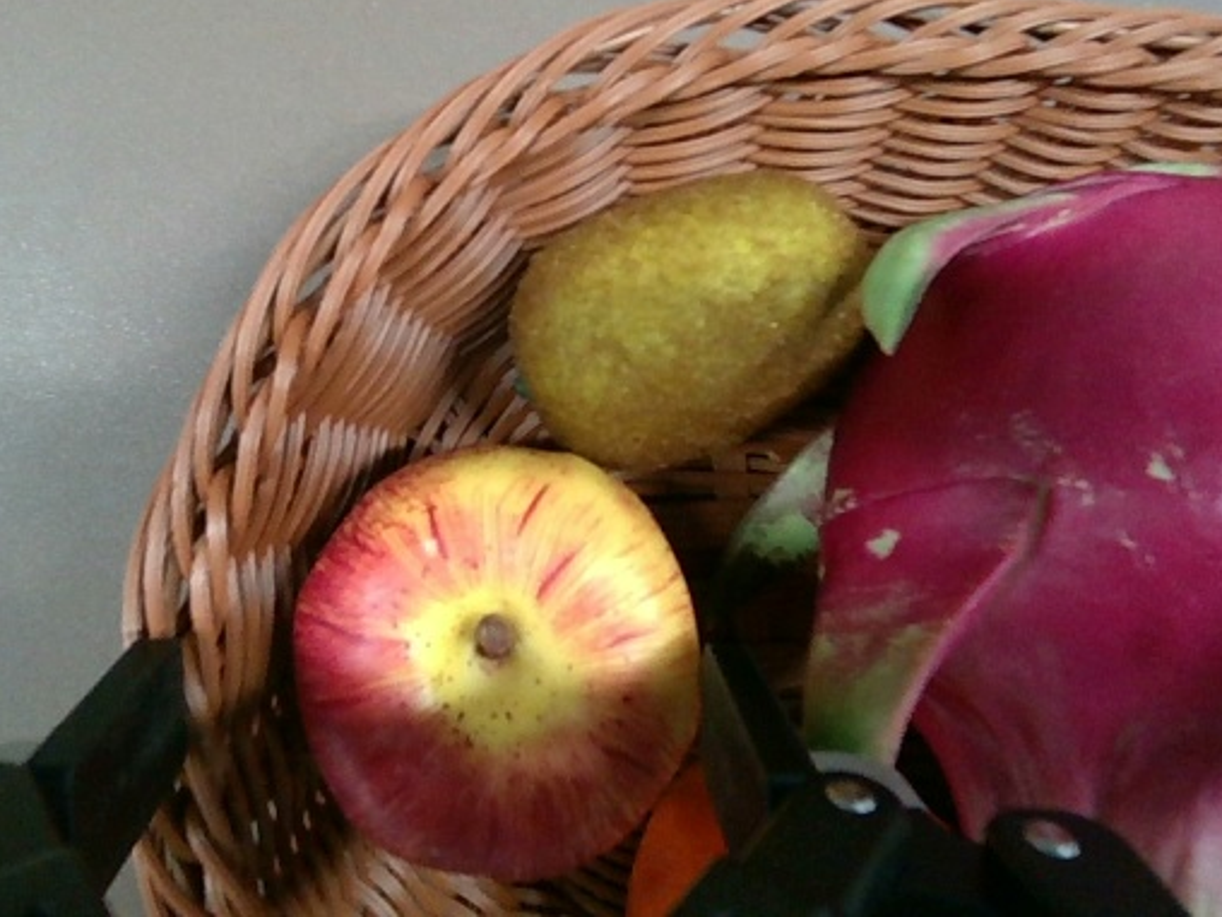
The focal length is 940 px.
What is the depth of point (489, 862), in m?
0.145
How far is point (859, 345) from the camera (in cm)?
16.7
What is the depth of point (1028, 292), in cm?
14.4
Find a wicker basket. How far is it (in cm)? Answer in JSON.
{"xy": [357, 316], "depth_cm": 15.6}
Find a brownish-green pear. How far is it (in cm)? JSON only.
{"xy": [691, 311], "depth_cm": 15.6}
